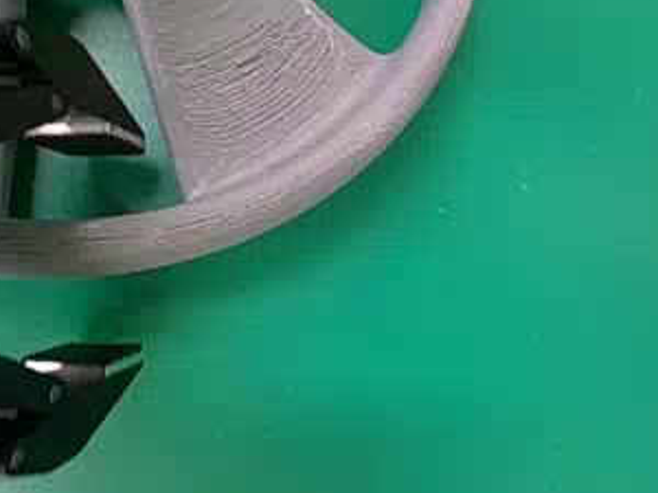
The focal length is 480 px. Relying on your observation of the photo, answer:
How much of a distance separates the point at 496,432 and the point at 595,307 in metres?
0.089

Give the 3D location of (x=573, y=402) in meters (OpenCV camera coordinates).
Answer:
(0.136, 0.086, 0.256)

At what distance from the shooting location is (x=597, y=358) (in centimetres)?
25.9

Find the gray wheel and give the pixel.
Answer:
(251, 86)

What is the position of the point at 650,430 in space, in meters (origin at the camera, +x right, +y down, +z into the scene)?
(0.185, 0.106, 0.264)

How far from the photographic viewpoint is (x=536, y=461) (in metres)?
0.253

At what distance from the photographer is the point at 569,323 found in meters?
0.256

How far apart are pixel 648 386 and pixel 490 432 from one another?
0.330 ft

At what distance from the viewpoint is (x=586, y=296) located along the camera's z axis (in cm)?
25.8

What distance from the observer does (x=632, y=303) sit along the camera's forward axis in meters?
0.262

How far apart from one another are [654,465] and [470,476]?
0.377 ft

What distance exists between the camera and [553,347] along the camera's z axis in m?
0.254

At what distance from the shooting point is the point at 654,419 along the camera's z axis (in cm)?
26.4

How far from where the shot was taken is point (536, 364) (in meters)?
0.253

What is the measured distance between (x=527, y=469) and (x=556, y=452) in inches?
0.75
